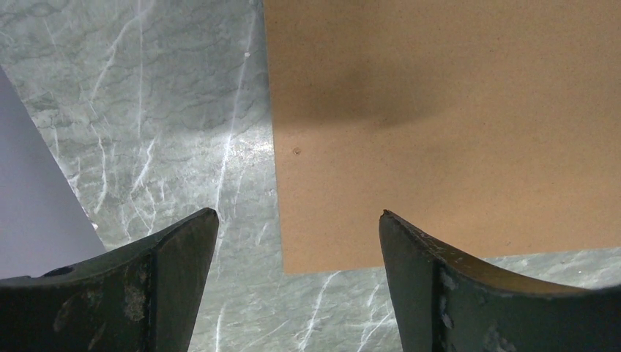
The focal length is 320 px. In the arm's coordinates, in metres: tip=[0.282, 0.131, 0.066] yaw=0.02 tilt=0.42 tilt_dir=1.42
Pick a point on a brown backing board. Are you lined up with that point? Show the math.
Brown backing board: at (447, 99)
Spot straight below the gripper: (293, 164)
Offset right in the image ≈ 0.091 m
Offset up in the image ≈ 0.041 m
Image right, in the arm's axes = (cos(yaw), sin(yaw)) = (cos(0.02), sin(0.02)) = (1.000, 0.020)
Image up, in the arm's axes = (-sin(yaw), cos(yaw)) = (-0.020, 1.000)
Move = offset right · image right + offset up · image up = 0.091 · (1.000, 0.020) + 0.041 · (-0.020, 1.000) = (0.090, 0.043) m
Target = tip + move = (0.282, 0.131) + (0.090, 0.043) = (0.372, 0.174) m
Distance to move = √(0.090² + 0.043²) = 0.100 m
Lined up (within 0.02 m)? 0.100 ≥ 0.02, so no
